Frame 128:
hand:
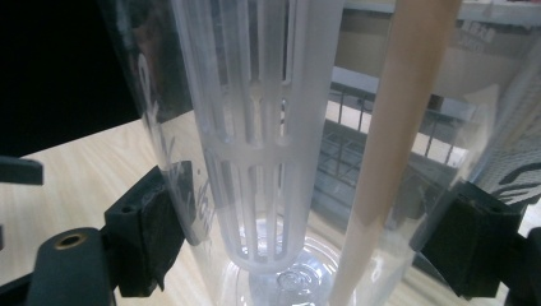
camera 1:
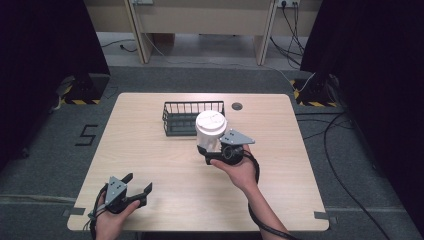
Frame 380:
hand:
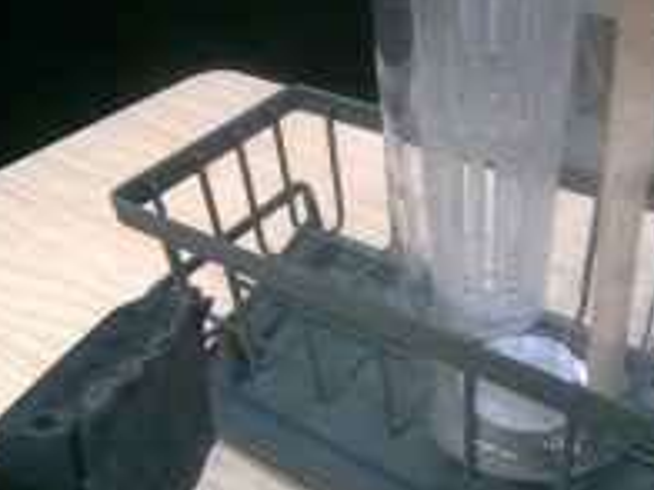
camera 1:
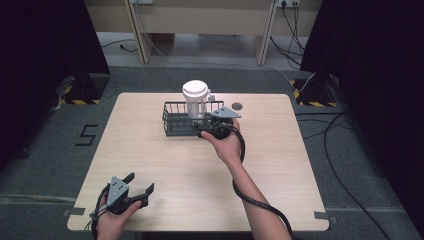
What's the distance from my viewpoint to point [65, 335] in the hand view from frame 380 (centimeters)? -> Roughly 34.4 cm.
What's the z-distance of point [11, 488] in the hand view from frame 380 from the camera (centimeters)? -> Roughly 6.7 cm.
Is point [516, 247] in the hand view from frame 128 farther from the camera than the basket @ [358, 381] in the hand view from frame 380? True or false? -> False.
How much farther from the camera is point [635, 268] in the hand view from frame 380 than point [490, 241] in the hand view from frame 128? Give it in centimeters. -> 8.3 cm.
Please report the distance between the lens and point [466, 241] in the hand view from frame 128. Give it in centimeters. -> Roughly 6.8 cm.
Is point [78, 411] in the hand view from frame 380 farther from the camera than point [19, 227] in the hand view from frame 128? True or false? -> False.
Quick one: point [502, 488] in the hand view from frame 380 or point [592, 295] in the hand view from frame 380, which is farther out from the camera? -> Point [502, 488] in the hand view from frame 380.
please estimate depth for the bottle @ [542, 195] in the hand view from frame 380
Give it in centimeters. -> Roughly 14.1 cm.
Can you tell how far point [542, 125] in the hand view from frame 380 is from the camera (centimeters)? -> Roughly 13.3 cm.
